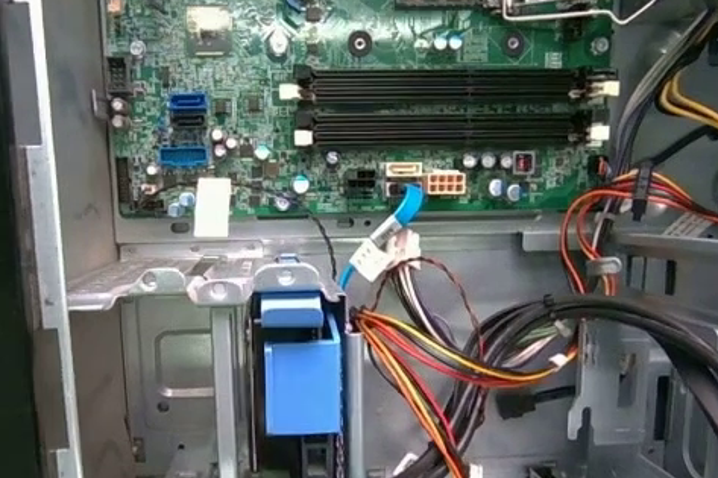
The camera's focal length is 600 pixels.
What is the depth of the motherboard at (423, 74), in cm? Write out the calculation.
Physical size: about 23.6 cm
Edge pixels: (107, 74), (610, 74)
Apparent size = 610 - 107 = 503 px
Distance = focal length * physical size / apparent size = 600 * 23.6 / 503 = 28.2 cm
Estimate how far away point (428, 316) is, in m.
0.290
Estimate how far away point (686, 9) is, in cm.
28.3
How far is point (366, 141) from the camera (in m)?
0.288
